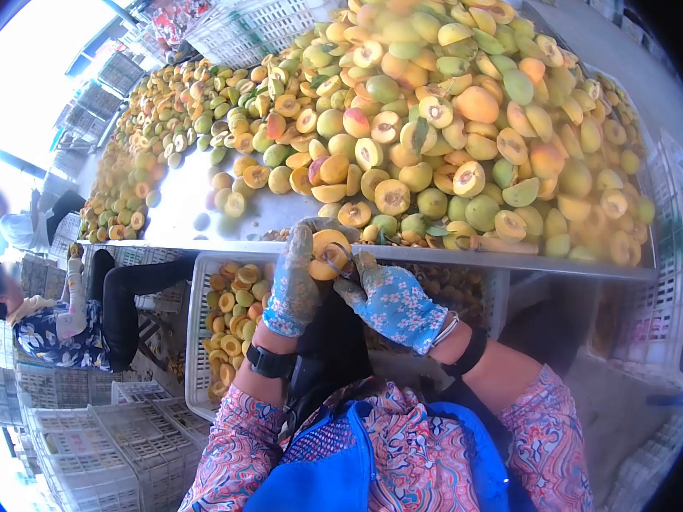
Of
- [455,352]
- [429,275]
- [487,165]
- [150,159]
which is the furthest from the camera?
[150,159]

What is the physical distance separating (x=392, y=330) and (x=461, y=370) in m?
0.099

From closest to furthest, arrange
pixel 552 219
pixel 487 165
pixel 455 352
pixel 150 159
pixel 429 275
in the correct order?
pixel 455 352
pixel 552 219
pixel 487 165
pixel 429 275
pixel 150 159

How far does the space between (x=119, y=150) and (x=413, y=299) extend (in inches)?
63.66

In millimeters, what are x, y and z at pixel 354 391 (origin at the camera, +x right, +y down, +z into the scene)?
(25, 236, 416)

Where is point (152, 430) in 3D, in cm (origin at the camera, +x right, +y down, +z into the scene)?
(-57.7, 54.3, 51.6)

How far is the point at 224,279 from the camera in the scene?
809 mm

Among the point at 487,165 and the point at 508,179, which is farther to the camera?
the point at 487,165

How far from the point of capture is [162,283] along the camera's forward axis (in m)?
0.952

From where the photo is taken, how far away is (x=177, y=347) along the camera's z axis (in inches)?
40.29

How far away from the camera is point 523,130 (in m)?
0.296

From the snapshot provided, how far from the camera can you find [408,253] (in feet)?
1.243

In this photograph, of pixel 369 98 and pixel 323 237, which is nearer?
pixel 323 237

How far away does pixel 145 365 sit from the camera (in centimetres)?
105.7

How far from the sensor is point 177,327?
1044 mm

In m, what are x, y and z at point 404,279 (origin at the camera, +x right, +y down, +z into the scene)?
(0.073, 0.027, 0.296)

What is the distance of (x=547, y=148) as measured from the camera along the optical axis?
29.2 cm

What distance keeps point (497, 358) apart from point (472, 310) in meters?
0.422

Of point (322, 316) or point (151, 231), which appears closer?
point (322, 316)

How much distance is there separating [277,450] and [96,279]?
1247mm

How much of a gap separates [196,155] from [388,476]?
0.882 meters

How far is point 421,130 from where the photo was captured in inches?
14.34

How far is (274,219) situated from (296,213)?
51mm
